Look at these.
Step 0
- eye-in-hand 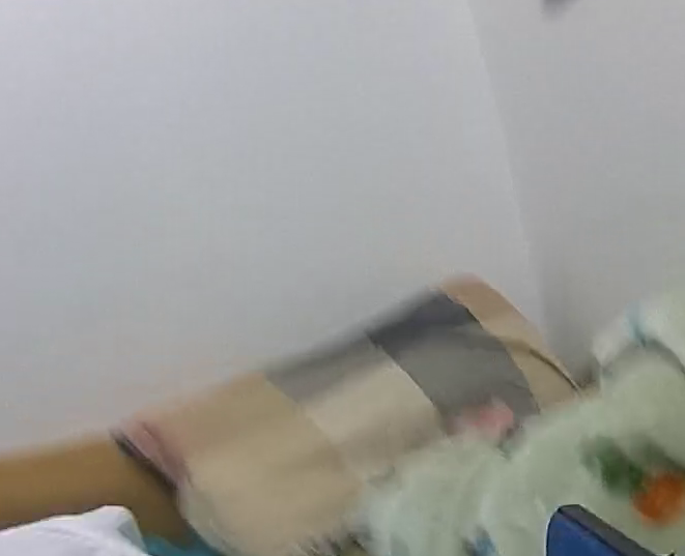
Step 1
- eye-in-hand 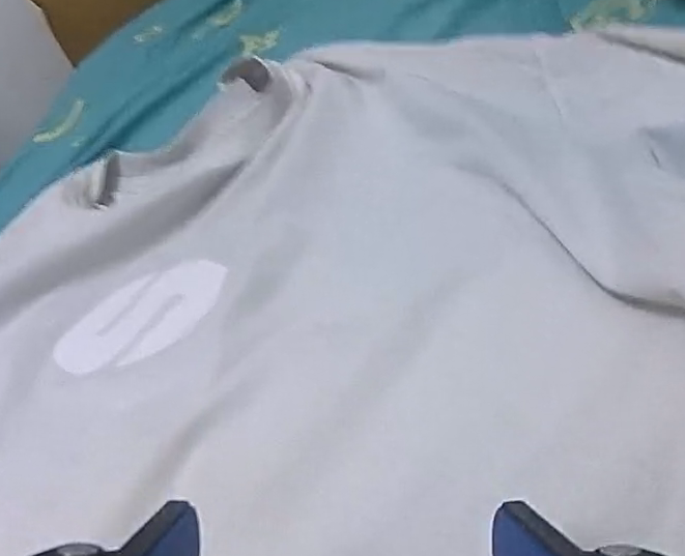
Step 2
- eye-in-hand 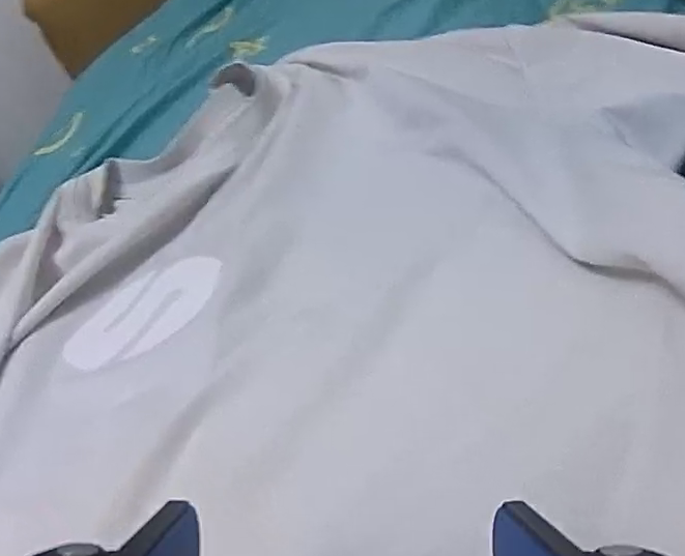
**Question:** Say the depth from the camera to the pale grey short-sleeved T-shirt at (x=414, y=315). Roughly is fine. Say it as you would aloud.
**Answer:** One foot

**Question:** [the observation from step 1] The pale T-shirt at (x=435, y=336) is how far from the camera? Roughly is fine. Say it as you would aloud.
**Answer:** One foot

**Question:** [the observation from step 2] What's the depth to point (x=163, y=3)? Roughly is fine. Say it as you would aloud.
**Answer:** Three feet

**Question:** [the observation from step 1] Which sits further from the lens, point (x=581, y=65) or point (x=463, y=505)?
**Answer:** Point (x=581, y=65)

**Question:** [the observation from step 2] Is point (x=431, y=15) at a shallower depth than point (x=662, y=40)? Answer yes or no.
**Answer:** No

